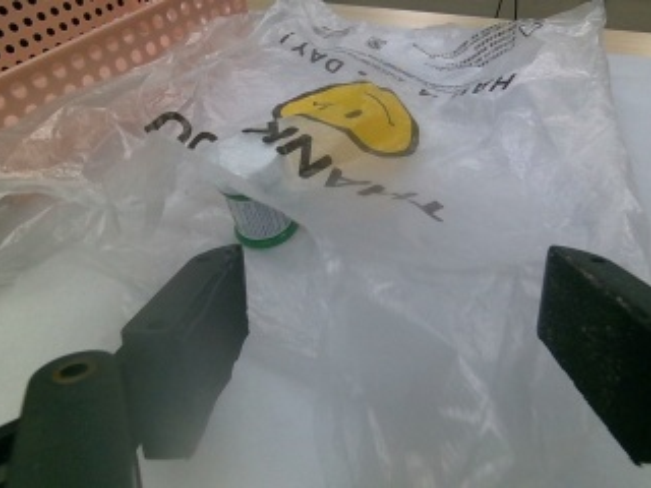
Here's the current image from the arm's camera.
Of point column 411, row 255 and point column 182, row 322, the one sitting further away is point column 411, row 255.
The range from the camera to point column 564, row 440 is 16.3 centimetres.
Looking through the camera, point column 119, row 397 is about 5.9 centimetres away.
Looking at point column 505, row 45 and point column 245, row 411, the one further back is point column 505, row 45.
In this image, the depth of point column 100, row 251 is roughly 28.5 centimetres.
